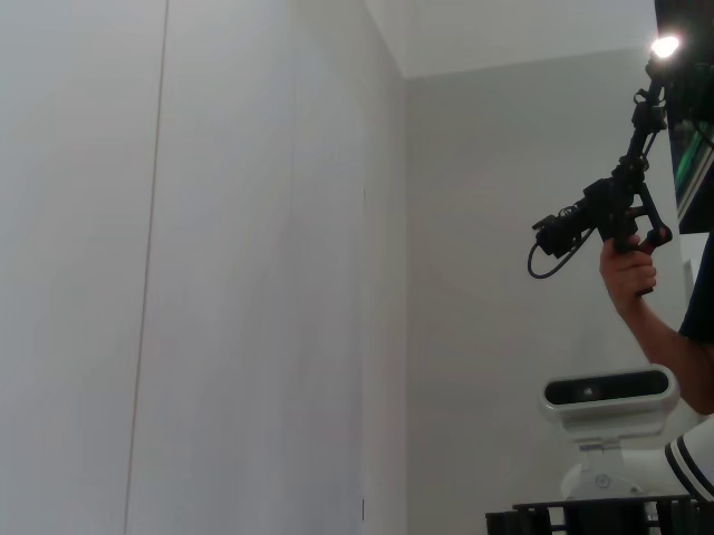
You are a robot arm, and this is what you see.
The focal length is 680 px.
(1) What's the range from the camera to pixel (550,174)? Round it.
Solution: 172 cm
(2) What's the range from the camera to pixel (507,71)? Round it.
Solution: 183 cm
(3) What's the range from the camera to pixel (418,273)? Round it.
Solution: 174 cm
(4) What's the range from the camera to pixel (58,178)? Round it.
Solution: 58 cm
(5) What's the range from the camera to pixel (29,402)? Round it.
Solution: 54 cm
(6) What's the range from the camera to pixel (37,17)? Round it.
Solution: 57 cm
